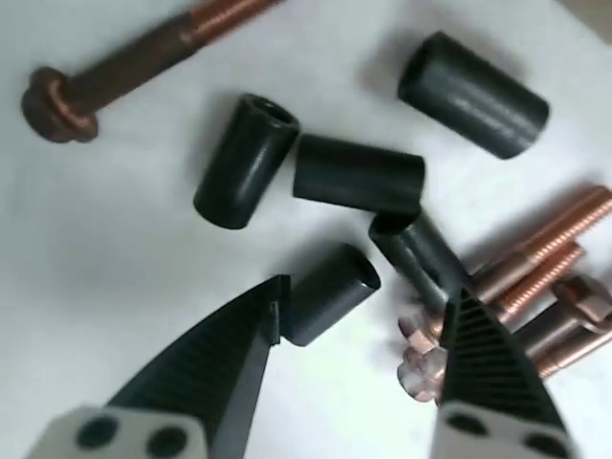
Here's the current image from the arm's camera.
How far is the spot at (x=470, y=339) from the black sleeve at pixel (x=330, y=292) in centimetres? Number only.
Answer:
4.4
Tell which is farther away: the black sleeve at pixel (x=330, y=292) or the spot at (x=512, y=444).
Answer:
black sleeve at pixel (x=330, y=292)
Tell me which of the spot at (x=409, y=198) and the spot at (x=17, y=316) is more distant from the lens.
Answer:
spot at (x=17, y=316)
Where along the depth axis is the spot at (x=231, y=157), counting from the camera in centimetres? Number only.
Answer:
10.6
